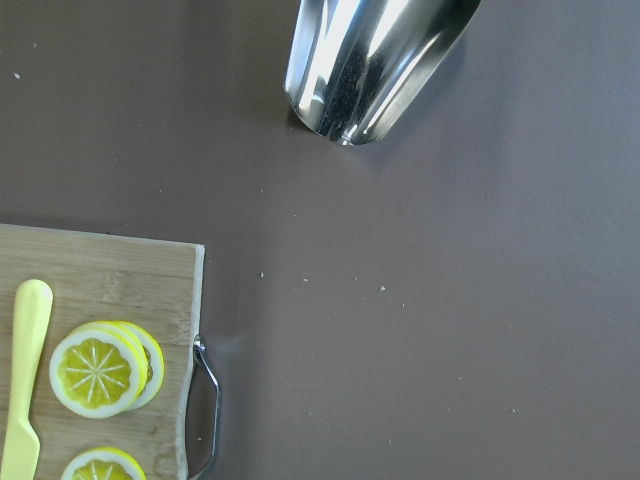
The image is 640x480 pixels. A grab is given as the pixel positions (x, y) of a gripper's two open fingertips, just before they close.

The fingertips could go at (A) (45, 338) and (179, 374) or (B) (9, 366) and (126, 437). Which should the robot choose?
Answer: A

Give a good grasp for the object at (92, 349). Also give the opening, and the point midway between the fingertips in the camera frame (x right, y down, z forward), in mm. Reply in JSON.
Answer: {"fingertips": [[68, 313], [153, 419]], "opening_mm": 87, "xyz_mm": [-136, 83, 298]}

